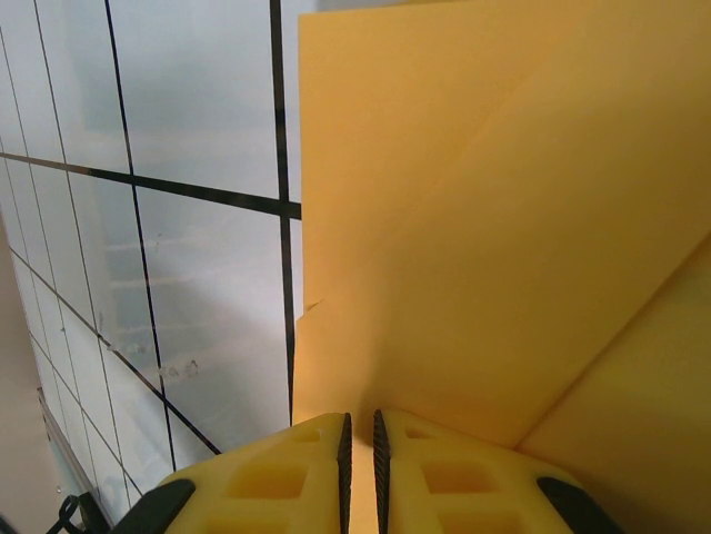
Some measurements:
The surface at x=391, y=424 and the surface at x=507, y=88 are 2 inches apart.
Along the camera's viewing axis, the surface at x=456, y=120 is 3 inches out.
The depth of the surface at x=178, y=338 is 7 inches.
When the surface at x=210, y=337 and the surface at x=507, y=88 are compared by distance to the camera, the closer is the surface at x=507, y=88.
